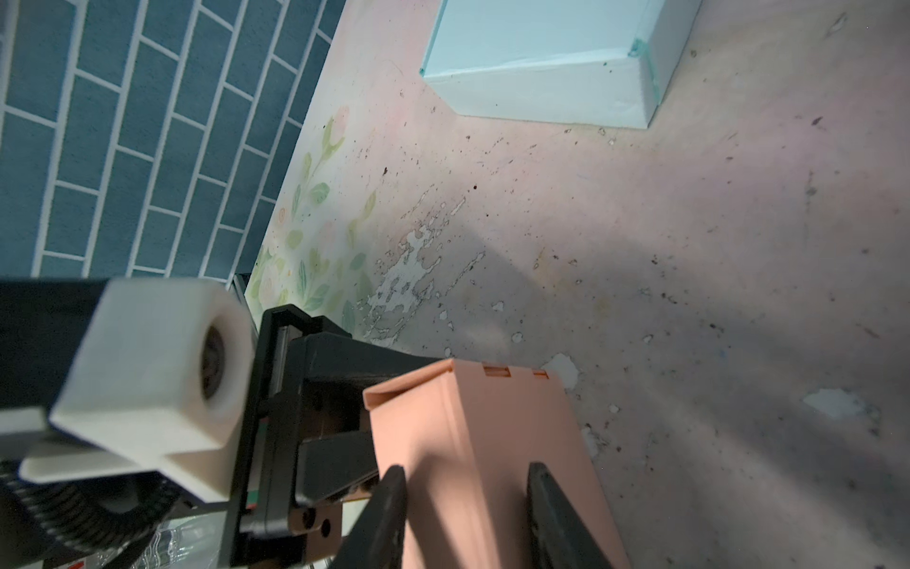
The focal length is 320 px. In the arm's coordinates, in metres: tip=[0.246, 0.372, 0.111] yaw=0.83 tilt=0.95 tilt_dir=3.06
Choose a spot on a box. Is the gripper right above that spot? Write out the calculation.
Box: pixel (526, 60)
Where the gripper would land: (459, 481)
Gap right in the picture ≈ 0.006 m
Gap up in the picture ≈ 0.179 m
Picture right, in the arm's axes = (cos(yaw), sin(yaw)) = (cos(0.83), sin(0.83)) = (0.675, 0.738)
Picture up, in the arm's axes = (-sin(yaw), cos(yaw)) = (-0.738, 0.675)
Move = gap right × picture right + gap up × picture up = 0.006 × (0.675, 0.738) + 0.179 × (-0.738, 0.675) = (-0.128, 0.125) m
New position = tip + move = (0.246, 0.372) + (-0.128, 0.125) = (0.118, 0.497) m
Distance to move = √((-0.128)² + 0.125²) = 0.179 m
Lined up (within 0.02 m)? 0.179 ≥ 0.02, so no
